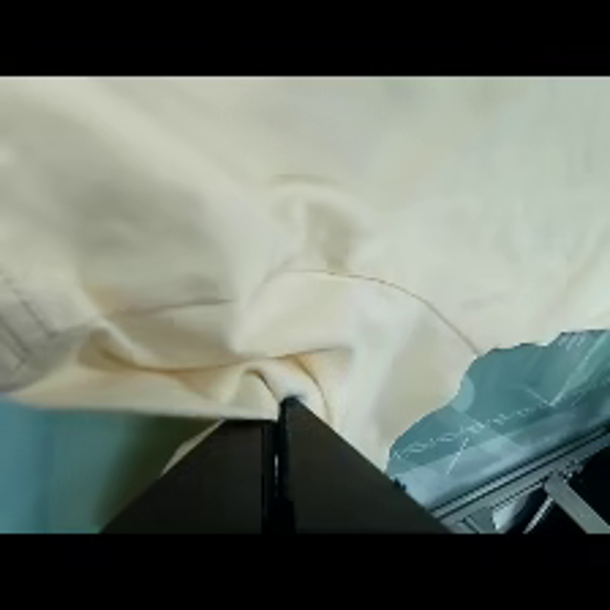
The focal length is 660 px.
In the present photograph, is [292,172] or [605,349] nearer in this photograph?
[292,172]

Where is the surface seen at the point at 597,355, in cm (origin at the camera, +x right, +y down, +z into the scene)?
(24.3, 3.1, 50.8)

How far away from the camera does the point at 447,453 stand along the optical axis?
0.401 meters

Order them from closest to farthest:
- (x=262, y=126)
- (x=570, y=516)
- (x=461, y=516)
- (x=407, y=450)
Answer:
(x=262, y=126), (x=407, y=450), (x=461, y=516), (x=570, y=516)

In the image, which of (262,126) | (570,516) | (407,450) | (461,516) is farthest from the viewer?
(570,516)

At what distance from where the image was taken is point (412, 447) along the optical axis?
0.358m

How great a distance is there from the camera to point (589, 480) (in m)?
0.617

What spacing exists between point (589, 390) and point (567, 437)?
5.3 centimetres

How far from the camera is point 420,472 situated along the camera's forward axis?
0.386 m

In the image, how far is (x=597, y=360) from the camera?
516mm

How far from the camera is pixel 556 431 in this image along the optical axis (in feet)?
1.809

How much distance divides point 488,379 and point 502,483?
0.153 metres

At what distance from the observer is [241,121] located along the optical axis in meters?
0.174

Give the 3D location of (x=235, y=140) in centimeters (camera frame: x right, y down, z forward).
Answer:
(-1.3, -4.7, 17.4)

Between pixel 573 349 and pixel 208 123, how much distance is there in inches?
14.76

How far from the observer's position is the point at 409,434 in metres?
0.346

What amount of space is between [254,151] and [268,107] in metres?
0.012

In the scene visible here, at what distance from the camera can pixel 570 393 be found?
51.5cm

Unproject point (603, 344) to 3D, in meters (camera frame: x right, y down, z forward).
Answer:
(0.244, 0.022, 0.501)

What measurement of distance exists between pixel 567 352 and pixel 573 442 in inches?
7.45

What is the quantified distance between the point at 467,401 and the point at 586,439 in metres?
0.321

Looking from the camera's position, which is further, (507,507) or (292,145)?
(507,507)

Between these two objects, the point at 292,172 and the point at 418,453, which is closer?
the point at 292,172
